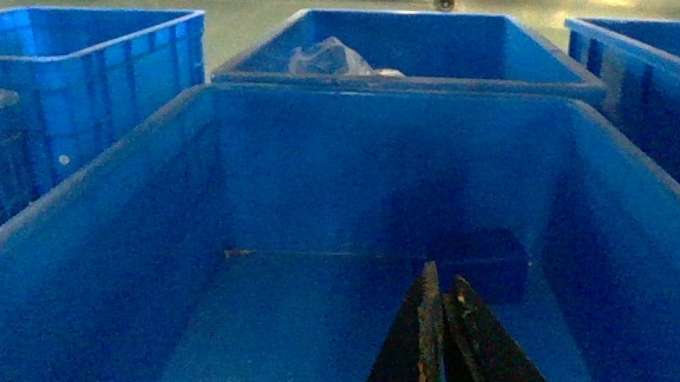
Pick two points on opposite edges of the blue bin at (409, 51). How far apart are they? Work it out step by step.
Actual size ≈ 34.4 cm
Endpoints: (259, 42), (574, 61)
Apparent size = √((574 - 259)² + (61 - 42)²) = 316 px
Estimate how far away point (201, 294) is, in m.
0.448
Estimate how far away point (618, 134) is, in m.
0.373
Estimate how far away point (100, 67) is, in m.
0.615
